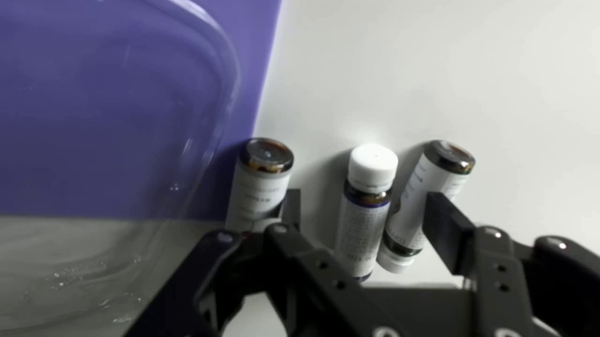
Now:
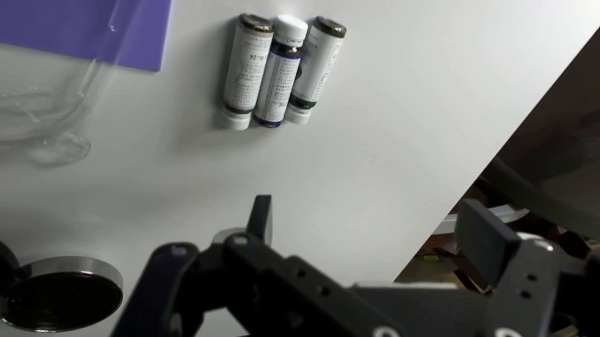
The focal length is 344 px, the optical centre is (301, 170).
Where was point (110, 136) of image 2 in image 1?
hidden
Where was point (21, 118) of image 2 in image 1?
[72, 283]
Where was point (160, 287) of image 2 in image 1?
on the gripper
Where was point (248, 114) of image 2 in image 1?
hidden
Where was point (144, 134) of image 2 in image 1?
hidden
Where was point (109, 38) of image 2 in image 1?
[172, 198]
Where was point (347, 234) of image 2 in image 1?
out of view
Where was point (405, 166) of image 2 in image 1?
hidden
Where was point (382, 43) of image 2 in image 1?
[509, 163]
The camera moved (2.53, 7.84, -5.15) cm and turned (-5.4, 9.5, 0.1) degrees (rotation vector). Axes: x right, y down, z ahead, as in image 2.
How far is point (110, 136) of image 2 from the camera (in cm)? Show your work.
In image 1: hidden, so can't triangulate
Depth ≈ 25.0 cm
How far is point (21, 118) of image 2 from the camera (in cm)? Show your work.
In image 1: (72, 283)
Lens distortion: small
Without the rotation = (72, 283) rotated by (5.4, -9.5, -0.1) degrees = (-13, 261)
Disparity in y = 261 - 118 = 143 px
Pixels from centre = 261 - 170 = 91 px
Depth = (focal length · move down - pixels from centre · move ahead) / disparity = (344 · 7.84 - 91 · (-5.15)) / 143 = (2696.96 - (-468.65)) / 143 = 3165.61 / 143 = 22.1 cm
